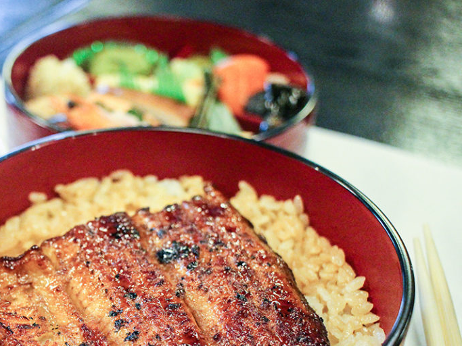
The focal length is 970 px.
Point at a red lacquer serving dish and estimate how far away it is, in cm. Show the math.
Pixel: (160, 40)
Edges: (5, 63), (310, 77)
Size in the image = sqrt((310 - 5)^2 + (77 - 63)^2) = 305 px
Actual size ≈ 14.7 cm
Distance = focal length * actual size / size in the image = 970 * 14.7 / 305 = 46.8 cm
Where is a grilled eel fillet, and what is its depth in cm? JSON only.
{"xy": [153, 316], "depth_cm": 27.2}
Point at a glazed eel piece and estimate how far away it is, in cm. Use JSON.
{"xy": [239, 295], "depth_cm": 27.9}
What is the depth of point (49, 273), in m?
0.290
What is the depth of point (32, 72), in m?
0.448
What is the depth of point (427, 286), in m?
0.310
